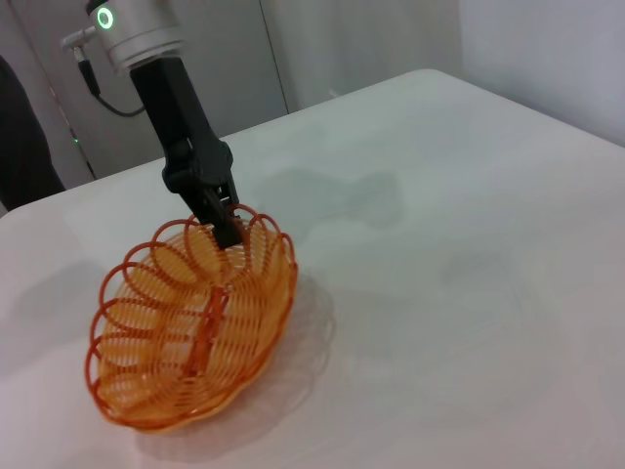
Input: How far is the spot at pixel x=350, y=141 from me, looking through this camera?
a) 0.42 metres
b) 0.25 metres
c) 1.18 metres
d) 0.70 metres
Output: d
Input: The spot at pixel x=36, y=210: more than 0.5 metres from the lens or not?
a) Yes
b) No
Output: a
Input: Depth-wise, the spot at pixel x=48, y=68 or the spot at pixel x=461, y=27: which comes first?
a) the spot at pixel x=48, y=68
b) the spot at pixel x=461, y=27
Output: b
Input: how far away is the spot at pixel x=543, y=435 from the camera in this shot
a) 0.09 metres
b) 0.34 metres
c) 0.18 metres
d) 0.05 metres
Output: b
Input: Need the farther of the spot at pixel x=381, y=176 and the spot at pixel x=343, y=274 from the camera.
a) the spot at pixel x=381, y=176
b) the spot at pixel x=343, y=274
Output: a
